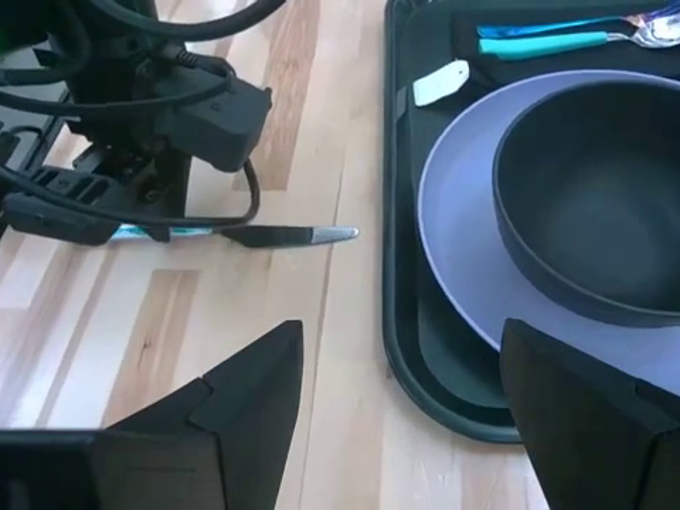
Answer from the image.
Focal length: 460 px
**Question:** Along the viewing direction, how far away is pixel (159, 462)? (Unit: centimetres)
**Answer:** 4.5

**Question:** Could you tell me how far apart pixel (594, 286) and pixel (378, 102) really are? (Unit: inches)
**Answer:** 9.3

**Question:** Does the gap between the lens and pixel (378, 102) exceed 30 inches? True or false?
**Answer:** false

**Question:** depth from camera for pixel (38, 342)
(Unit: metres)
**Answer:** 0.327

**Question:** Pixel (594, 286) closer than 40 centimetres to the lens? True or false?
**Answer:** true

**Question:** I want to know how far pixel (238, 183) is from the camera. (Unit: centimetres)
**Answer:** 38.0

